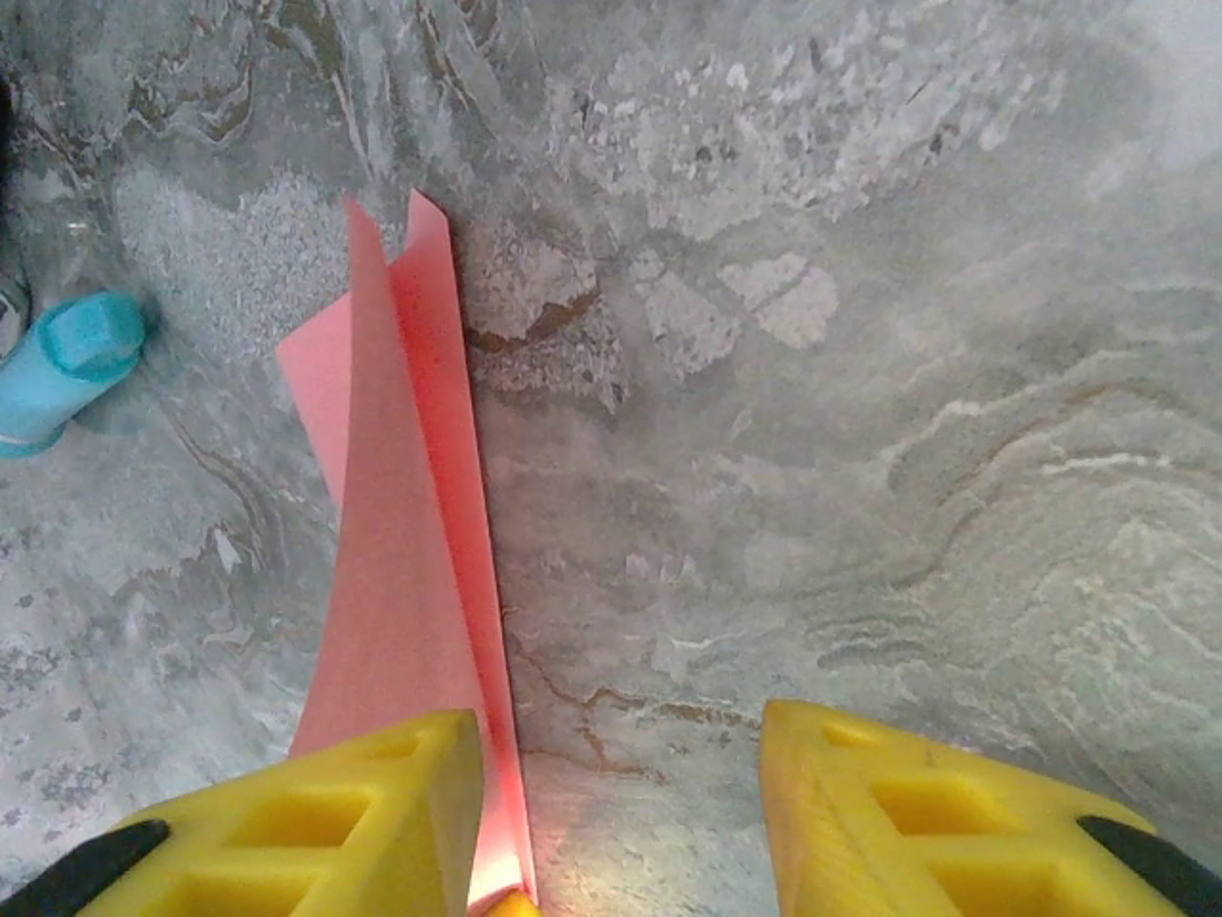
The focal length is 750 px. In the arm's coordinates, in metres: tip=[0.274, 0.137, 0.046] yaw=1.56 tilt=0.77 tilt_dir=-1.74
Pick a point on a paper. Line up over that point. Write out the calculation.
Paper: pixel (430, 516)
Spot straight below the gripper: (766, 635)
Offset right in the image ≈ -0.075 m
Offset up in the image ≈ 0.003 m
Image right, in the arm's axes = (cos(yaw), sin(yaw)) = (cos(1.56), sin(1.56)) = (0.011, 1.000)
Image up, in the arm's axes = (-sin(yaw), cos(yaw)) = (-1.000, 0.011)
Move = offset right × image right + offset up × image up = -0.075 × (0.011, 1.000) + 0.003 × (-1.000, 0.011) = (-0.004, -0.075) m
Goal = tip + move = (0.274, 0.137) + (-0.004, -0.075) = (0.270, 0.062) m
Distance to move = √((-0.004)² + (-0.075)²) = 0.075 m
Lined up to begin with (within 0.02 m)? 0.075 ≥ 0.02, so no
